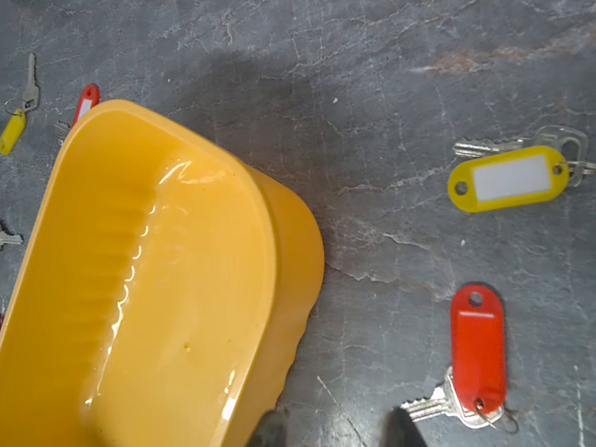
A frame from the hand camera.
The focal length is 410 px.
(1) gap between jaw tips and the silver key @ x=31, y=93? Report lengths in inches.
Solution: 16 inches
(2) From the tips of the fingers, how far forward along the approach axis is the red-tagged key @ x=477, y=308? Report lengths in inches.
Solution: 3 inches
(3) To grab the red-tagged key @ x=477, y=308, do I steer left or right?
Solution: right
